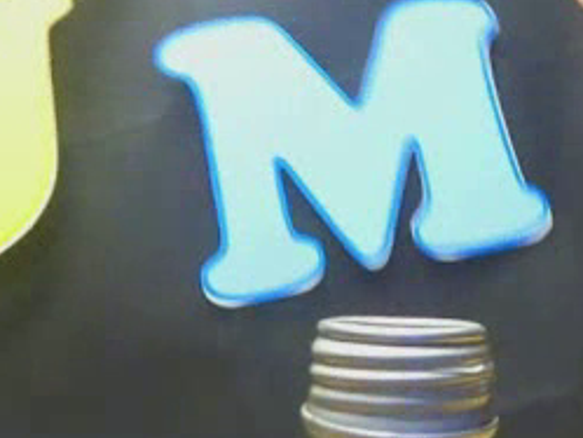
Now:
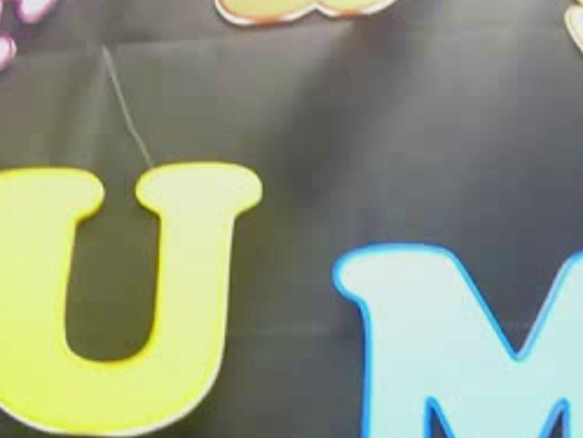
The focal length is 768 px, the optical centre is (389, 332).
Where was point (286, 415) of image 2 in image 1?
[135, 209]
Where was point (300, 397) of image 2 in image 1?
[145, 187]
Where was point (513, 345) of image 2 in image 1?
[349, 94]
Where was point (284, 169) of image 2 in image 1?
out of view
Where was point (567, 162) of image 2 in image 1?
out of view
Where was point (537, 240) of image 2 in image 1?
out of view
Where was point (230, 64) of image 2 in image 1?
out of view
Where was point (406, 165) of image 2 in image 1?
out of view
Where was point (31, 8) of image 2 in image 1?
out of view
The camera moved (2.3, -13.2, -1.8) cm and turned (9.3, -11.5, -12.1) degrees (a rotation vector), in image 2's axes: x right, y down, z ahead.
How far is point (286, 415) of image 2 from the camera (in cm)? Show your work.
In image 1: (135, 209)
Lens distortion: too large to triangulate
Depth ≈ 68.2 cm
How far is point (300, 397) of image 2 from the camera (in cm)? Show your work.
In image 1: (145, 187)
Lens distortion: too large to triangulate
Depth ≈ 68.7 cm
